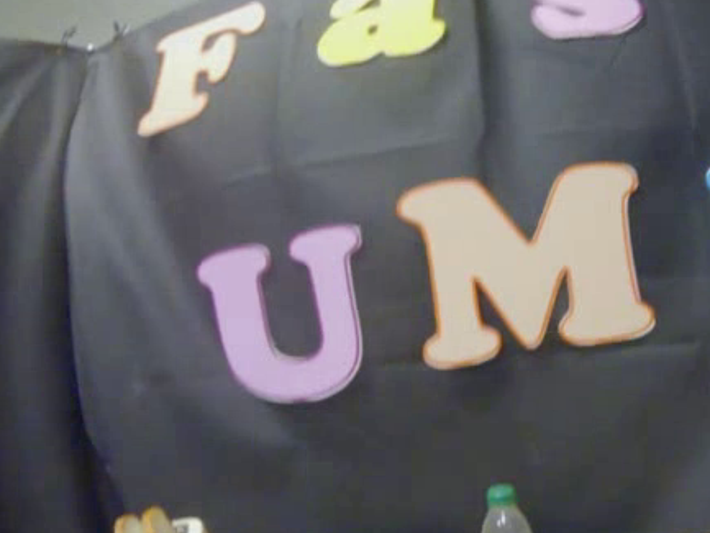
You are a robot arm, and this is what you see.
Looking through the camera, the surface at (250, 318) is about 0.948 m away.
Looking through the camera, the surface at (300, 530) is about 0.871 m away.
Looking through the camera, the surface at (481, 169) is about 0.841 m away.
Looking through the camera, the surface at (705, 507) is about 0.620 m away.
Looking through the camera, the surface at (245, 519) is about 0.916 m away.
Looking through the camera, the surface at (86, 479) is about 1.032 m away.
